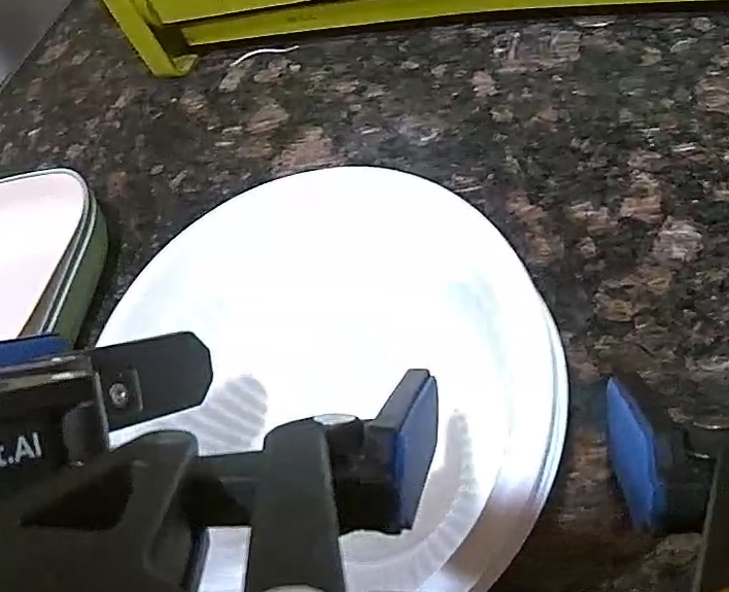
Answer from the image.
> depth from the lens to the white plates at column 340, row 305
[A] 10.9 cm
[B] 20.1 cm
[B] 20.1 cm
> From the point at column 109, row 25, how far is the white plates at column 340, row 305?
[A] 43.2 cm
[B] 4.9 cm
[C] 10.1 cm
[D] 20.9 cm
[A] 43.2 cm
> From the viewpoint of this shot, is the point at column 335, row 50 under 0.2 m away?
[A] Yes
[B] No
[B] No
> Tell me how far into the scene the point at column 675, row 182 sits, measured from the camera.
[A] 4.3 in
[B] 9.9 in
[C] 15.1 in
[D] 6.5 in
[B] 9.9 in
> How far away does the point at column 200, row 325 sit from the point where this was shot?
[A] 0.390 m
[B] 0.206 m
[B] 0.206 m
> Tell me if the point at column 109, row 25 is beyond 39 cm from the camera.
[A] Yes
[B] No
[A] Yes
